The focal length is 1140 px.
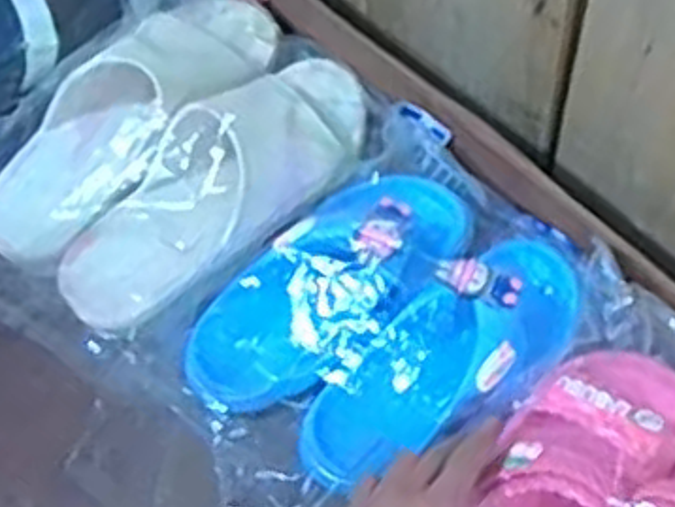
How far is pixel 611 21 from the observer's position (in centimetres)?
71.6

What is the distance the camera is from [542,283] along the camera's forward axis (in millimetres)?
722

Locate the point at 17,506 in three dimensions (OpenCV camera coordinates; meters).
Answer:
(-0.201, 0.159, 0.708)

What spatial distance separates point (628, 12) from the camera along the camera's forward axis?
699 millimetres

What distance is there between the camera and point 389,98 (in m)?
0.803

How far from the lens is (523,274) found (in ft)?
2.350

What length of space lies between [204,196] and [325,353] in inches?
4.91

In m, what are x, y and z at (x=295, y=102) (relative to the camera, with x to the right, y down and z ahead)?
(-0.029, -0.101, 0.785)

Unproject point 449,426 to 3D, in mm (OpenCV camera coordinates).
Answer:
(67, 104, 678)

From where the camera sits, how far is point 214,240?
73.4cm

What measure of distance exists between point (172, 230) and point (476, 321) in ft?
0.655

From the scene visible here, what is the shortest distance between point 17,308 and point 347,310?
7.87 inches

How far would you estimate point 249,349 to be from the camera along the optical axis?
72.3 cm

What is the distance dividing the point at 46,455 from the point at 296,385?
0.549ft

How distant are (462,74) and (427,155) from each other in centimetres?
14.0

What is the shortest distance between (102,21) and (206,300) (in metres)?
0.225

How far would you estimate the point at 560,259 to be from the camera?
0.738 meters

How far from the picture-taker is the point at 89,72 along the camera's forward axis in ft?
2.618
